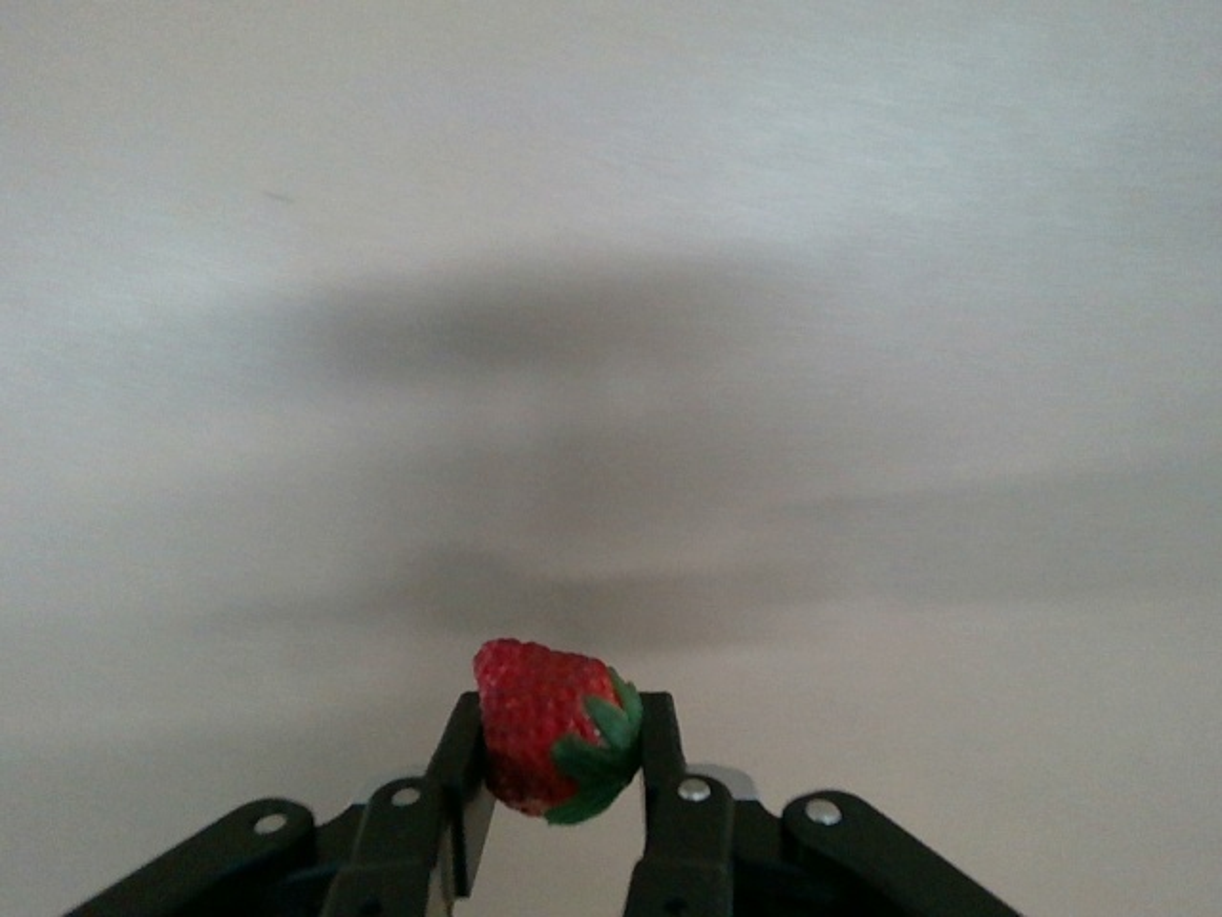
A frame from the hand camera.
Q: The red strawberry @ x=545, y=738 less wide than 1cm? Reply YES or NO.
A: NO
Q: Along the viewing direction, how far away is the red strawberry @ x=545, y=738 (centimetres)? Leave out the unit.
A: 13.5
